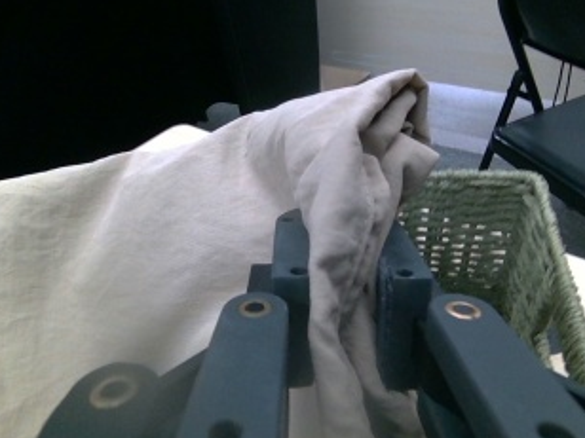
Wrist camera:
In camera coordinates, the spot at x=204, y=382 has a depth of 6 centimetres.
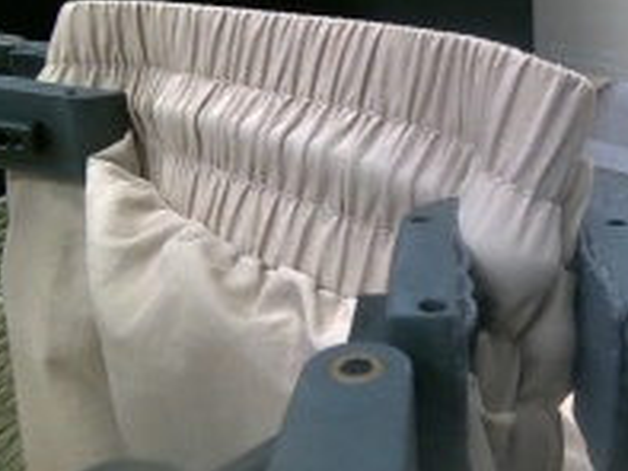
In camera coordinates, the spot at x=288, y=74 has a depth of 16 centimetres.
